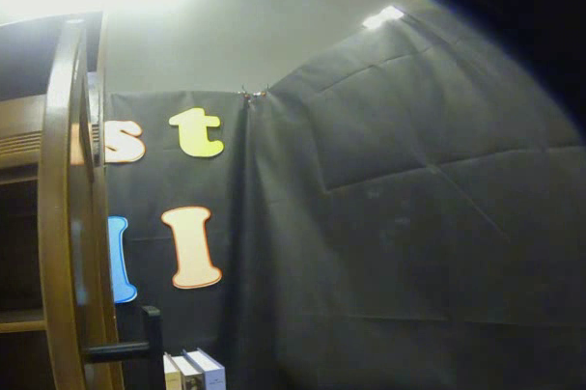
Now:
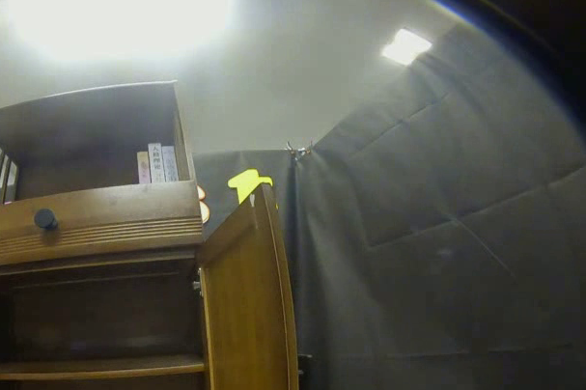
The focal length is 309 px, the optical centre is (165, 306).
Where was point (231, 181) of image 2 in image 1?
[172, 119]
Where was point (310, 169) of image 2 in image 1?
[263, 110]
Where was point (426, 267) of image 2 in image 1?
[397, 214]
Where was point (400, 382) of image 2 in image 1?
[361, 350]
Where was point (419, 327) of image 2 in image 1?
[387, 285]
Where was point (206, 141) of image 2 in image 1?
[151, 82]
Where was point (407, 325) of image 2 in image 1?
[372, 281]
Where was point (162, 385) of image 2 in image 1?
hidden
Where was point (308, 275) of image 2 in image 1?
[252, 222]
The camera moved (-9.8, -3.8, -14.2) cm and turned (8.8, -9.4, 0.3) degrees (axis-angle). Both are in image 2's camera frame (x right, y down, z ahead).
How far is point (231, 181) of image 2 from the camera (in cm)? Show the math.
Match in image 1: (172, 119)
Lens distortion: too large to triangulate
Estimated depth: about 125.9 cm
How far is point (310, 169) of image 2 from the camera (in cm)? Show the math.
Match in image 1: (263, 110)
Lens distortion: too large to triangulate
Estimated depth: about 109.5 cm
